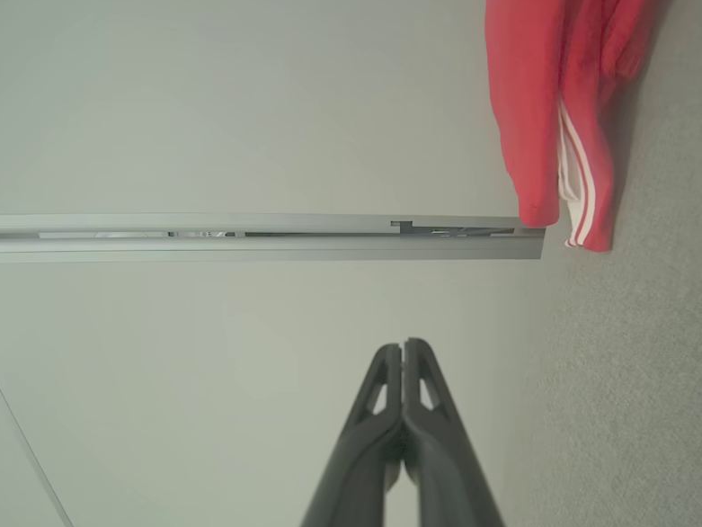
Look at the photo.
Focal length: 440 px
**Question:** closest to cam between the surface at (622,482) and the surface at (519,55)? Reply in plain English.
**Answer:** The surface at (622,482) is in front.

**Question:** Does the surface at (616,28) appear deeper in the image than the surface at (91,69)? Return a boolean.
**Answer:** False

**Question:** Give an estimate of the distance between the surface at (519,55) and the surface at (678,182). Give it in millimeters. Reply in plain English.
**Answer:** Looks like 118 millimetres.

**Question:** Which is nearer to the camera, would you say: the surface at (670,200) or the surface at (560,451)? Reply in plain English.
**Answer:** The closer one is the surface at (670,200).

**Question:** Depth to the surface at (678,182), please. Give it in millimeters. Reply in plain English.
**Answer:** 196 millimetres, roughly.

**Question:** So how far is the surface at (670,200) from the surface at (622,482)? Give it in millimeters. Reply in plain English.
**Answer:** I get 149 millimetres.

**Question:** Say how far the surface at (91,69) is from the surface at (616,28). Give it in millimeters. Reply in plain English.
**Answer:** Best guess: 504 millimetres.

